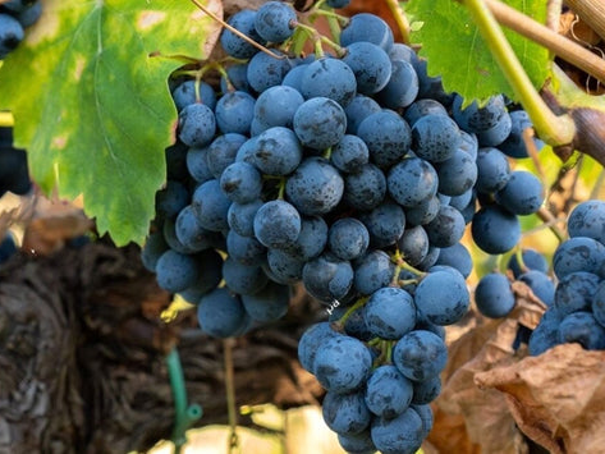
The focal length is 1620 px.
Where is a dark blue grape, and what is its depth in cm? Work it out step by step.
Pixel: (342, 363)
Endpoints: (320, 383), (363, 345)
Size in the image = √((363 - 320)² + (383 - 345)²) = 57 px
Physical size ≈ 1.4 cm
Depth = focal length × physical size / size in the image = 1620 × 1.4 / 57 = 39.8 cm
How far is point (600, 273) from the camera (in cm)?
40.8
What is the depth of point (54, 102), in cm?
47.8
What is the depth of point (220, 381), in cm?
59.7
